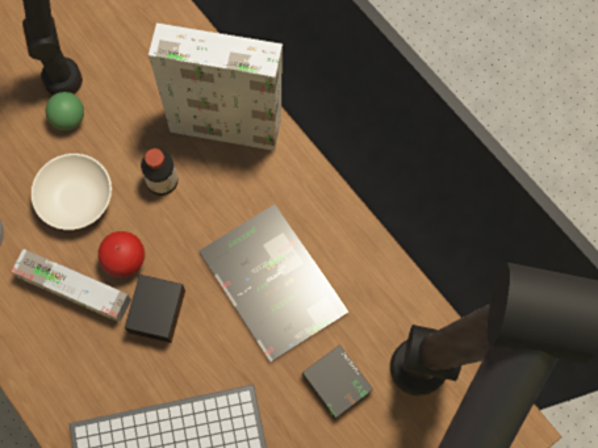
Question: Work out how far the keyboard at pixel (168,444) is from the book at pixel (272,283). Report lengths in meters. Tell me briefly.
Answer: Looks like 0.31 m.

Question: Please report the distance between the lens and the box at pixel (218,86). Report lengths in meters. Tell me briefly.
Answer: Roughly 1.37 m.

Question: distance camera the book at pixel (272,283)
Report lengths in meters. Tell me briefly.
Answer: The camera is 1.50 m from the book at pixel (272,283).

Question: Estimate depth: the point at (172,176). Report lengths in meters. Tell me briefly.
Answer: The camera is 1.50 m from the point at (172,176).

